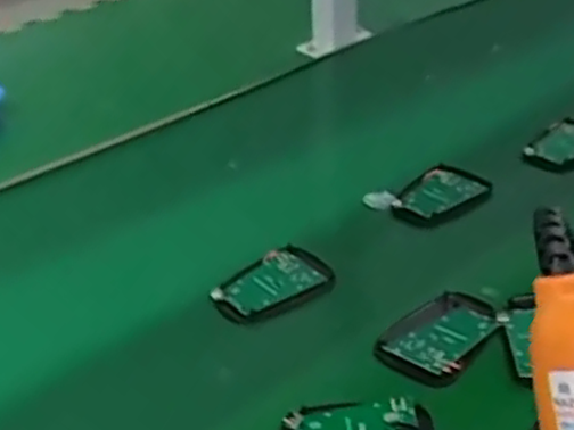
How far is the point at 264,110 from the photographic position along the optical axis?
3.317 ft

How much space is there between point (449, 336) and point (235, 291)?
6.85 inches

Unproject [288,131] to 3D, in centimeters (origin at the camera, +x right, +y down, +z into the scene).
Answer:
(0.2, -10.7, 104.7)

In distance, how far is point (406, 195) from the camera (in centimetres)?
77.4

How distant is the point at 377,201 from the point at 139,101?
587mm

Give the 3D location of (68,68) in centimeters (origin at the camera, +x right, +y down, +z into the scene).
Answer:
(-32.6, -21.9, 121.3)

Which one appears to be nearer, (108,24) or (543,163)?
(543,163)

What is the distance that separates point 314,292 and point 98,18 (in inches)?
25.01

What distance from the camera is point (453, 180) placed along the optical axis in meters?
0.79

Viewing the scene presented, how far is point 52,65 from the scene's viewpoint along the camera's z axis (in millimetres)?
1217

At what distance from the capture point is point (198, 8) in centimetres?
102.3

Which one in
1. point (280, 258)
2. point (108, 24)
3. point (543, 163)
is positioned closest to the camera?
point (280, 258)

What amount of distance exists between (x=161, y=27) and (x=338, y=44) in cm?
24.0

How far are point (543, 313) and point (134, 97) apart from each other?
1037mm

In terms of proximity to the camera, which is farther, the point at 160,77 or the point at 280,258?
the point at 160,77

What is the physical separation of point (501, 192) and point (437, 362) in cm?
25.4

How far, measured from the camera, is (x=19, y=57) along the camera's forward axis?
121.5 cm

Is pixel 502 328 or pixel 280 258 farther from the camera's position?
pixel 280 258

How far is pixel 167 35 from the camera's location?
110.0cm

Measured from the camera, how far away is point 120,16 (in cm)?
110.7

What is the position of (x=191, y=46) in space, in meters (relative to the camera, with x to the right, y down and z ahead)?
(-0.128, -0.227, 1.096)

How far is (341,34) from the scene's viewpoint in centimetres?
108.4

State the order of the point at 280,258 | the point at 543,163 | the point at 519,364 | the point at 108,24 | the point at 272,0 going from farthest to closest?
the point at 108,24 → the point at 272,0 → the point at 543,163 → the point at 280,258 → the point at 519,364
